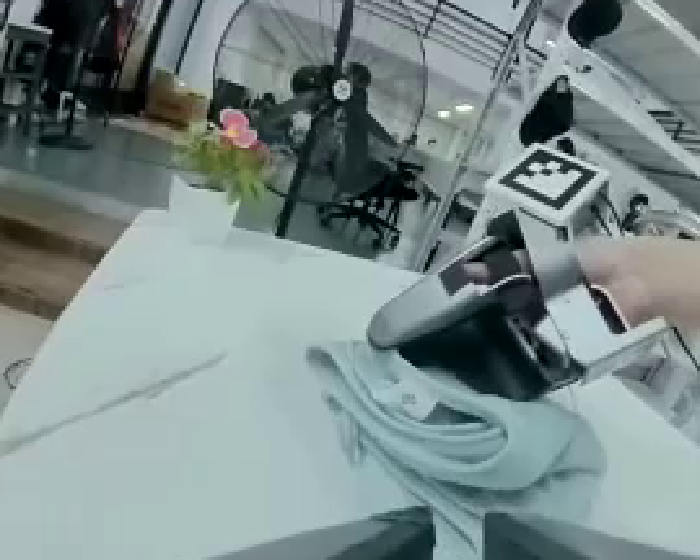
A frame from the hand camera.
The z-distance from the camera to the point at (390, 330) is 9.6 in.
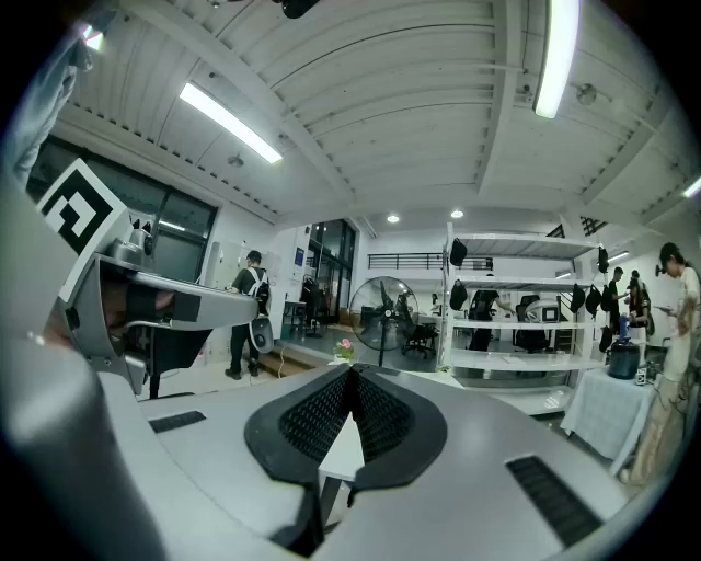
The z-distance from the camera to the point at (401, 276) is 284.5 in.
